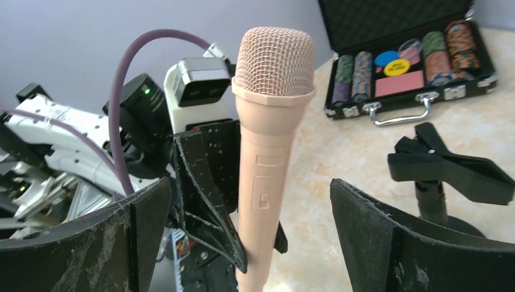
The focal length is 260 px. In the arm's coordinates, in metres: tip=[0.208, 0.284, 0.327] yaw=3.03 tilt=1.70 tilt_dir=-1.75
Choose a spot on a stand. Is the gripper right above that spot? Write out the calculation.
Stand: at (449, 173)
Where the gripper would land: below the picture
Offset right in the picture: about 0.117 m
Offset up in the picture: about 0.034 m
Picture right, in the arm's axes = (cos(yaw), sin(yaw)) = (cos(3.03), sin(3.03)) = (-0.994, 0.111)
Picture up, in the arm's axes = (-sin(yaw), cos(yaw)) = (-0.111, -0.994)
Move = offset right * picture right + offset up * picture up = 0.117 * (-0.994, 0.111) + 0.034 * (-0.111, -0.994) = (-0.120, -0.021) m
Goal = tip + move = (0.208, 0.284) + (-0.120, -0.021) = (0.088, 0.263) m
Length of the move = sqrt((-0.120)^2 + (-0.021)^2) = 0.122 m
Lined up (within 0.02 m)? 0.122 >= 0.02, so no
